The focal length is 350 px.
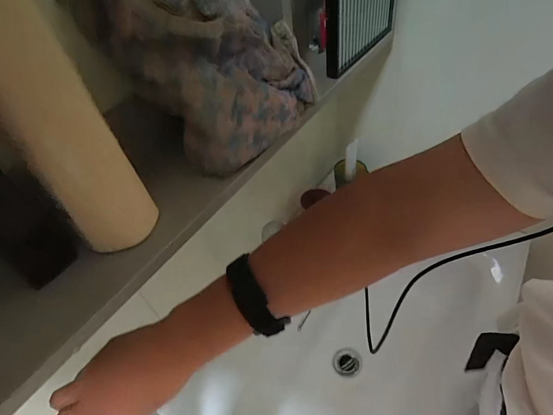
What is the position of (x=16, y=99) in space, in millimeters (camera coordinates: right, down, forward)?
(-165, -69, 254)

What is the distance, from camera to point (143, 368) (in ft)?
1.094

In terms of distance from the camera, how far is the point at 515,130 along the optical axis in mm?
240

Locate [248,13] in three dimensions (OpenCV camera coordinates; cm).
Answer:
(-2.6, -19.9, 37.9)

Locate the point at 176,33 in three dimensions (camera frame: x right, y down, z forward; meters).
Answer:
(-0.084, -0.149, 0.326)

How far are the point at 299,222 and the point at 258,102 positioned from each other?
14.1cm

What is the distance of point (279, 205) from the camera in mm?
968

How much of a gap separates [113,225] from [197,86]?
0.472 feet

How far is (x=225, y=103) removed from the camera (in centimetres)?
35.1

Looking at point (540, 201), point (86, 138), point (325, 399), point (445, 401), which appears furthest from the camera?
point (325, 399)

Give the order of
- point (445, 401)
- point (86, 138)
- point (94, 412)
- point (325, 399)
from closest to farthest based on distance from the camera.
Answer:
point (86, 138) → point (94, 412) → point (445, 401) → point (325, 399)

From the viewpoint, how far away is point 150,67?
331 millimetres

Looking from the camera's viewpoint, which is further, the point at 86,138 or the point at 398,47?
the point at 398,47

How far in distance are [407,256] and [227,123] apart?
0.699ft

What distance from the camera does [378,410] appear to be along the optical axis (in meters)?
0.683

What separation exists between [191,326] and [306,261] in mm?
129

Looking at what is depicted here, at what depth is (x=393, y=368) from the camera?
726mm

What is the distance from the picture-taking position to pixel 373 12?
58.0 centimetres

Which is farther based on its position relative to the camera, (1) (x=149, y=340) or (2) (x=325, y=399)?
(2) (x=325, y=399)

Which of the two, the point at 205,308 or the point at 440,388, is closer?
the point at 205,308

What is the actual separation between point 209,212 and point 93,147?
108mm

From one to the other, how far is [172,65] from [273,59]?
0.113 m

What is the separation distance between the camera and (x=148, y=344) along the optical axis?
1.119 feet
